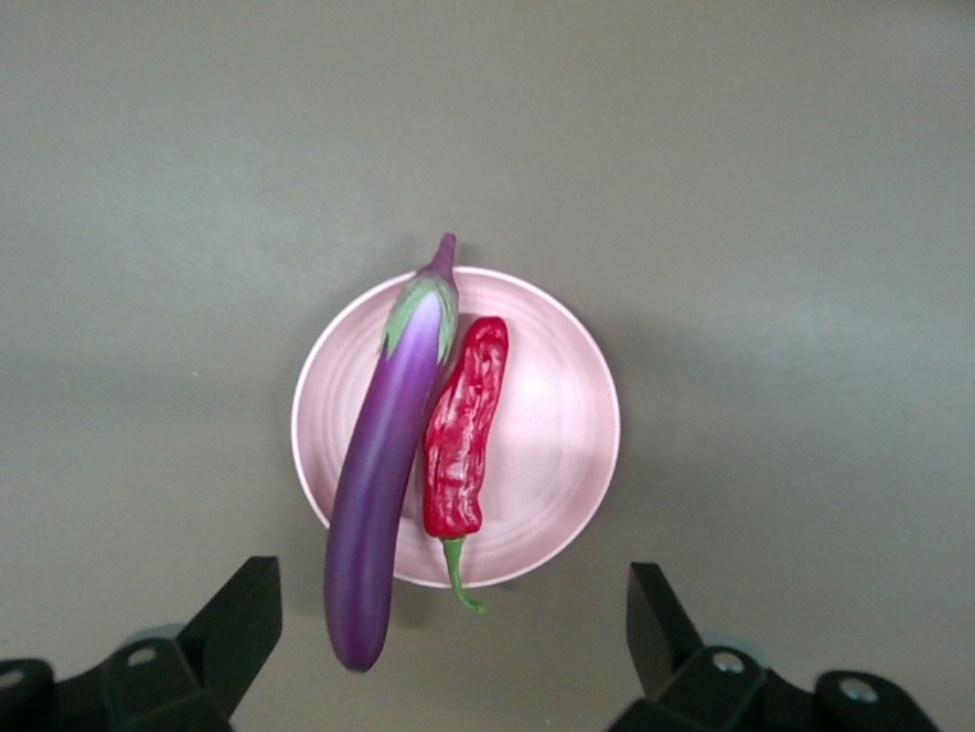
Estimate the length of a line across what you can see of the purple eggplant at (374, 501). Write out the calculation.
True size ~ 22.5 cm
Edge pixels: (339, 657), (430, 262)
Size in pixels = sqrt((430 - 339)**2 + (657 - 262)**2) = 405 px
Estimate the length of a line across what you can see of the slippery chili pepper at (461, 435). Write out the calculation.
True size ~ 15.8 cm
Edge pixels: (449, 580), (472, 323)
Size in pixels = sqrt((472 - 449)**2 + (580 - 323)**2) = 258 px
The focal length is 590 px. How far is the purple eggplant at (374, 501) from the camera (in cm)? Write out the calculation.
Distance = focal length * true size / size in pixels = 590 * 22.5 / 405 = 32.8 cm
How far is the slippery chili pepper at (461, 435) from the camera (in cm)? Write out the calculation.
Distance = focal length * true size / size in pixels = 590 * 15.8 / 258 = 36.1 cm
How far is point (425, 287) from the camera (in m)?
0.319
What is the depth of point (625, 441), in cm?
39.0
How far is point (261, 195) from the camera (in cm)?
36.1
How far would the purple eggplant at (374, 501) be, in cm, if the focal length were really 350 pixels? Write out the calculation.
Distance = focal length * true size / size in pixels = 350 * 22.5 / 405 = 19.4 cm
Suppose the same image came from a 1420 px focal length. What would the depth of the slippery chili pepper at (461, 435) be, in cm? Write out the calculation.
Distance = focal length * true size / size in pixels = 1420 * 15.8 / 258 = 87.0 cm
